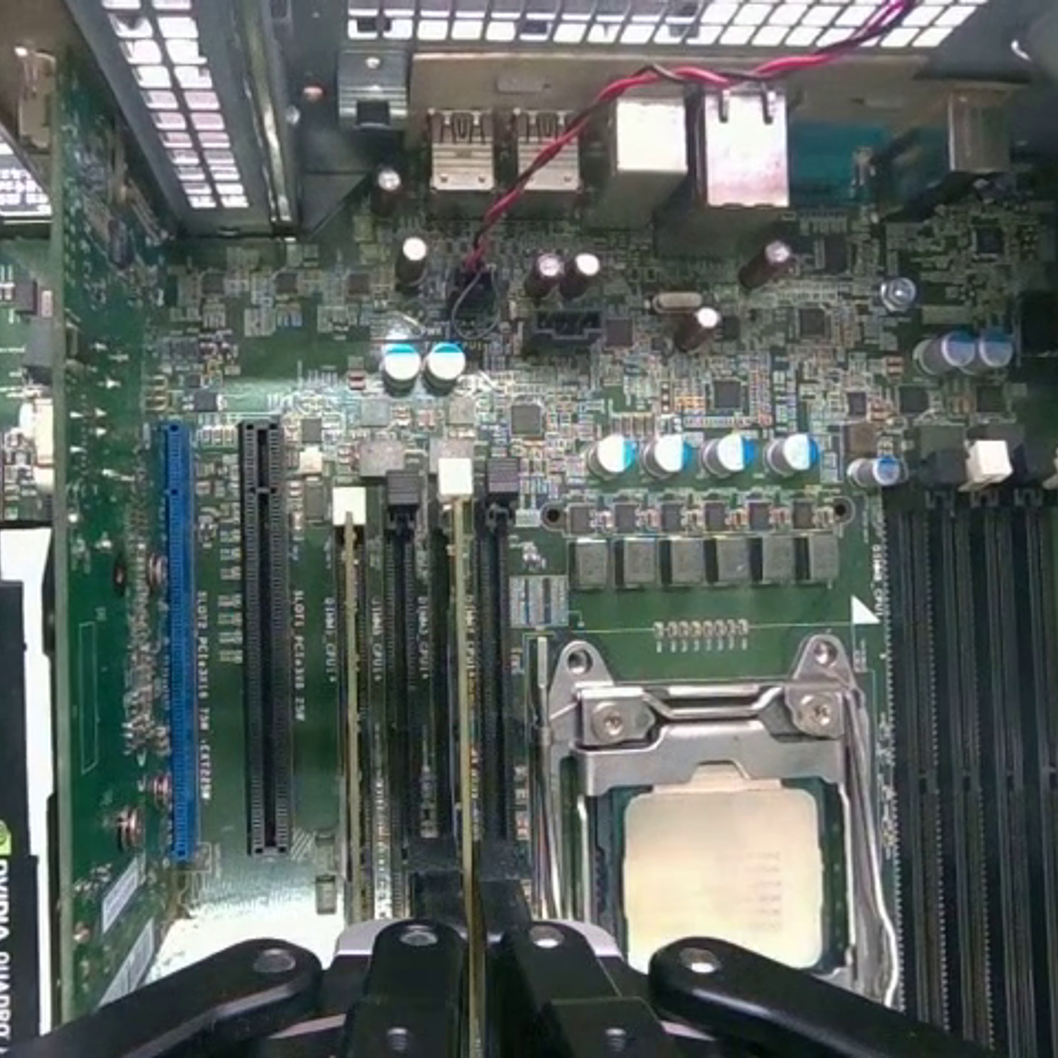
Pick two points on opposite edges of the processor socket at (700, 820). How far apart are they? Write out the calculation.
Real size ≈ 7.4 cm
Opposite edges: (542, 823), (879, 817)
Size in pixels = √((879 - 542)² + (823 - 817)²) = 337 px
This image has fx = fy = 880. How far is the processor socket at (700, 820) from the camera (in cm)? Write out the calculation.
Depth = focal length · real size / size in pixels = 880 · 7.4 / 337 = 19.3 cm
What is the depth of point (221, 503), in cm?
18.9
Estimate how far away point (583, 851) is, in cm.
18.7
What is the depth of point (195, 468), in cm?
18.9
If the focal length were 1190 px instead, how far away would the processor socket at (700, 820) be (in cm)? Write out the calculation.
Depth = focal length · real size / size in pixels = 1190 · 7.4 / 337 = 26.1 cm
